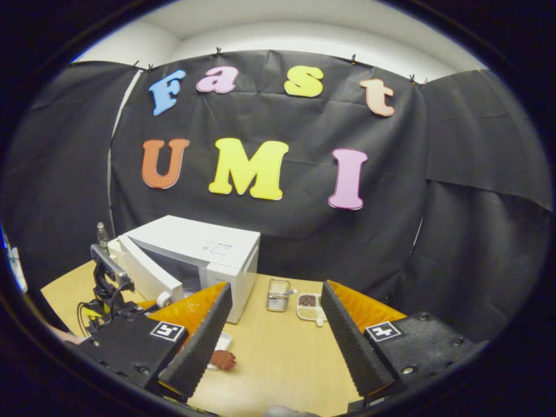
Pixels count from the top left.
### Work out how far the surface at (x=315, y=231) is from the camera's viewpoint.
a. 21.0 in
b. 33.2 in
b.

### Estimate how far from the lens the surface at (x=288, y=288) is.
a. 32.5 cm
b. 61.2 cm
b.

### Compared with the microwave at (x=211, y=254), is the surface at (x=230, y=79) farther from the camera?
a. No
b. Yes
b.

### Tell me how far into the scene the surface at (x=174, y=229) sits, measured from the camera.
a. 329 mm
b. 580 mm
b.

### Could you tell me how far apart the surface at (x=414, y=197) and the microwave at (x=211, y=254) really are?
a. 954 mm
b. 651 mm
a.

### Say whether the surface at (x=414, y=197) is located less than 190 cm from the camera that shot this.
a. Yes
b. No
a.

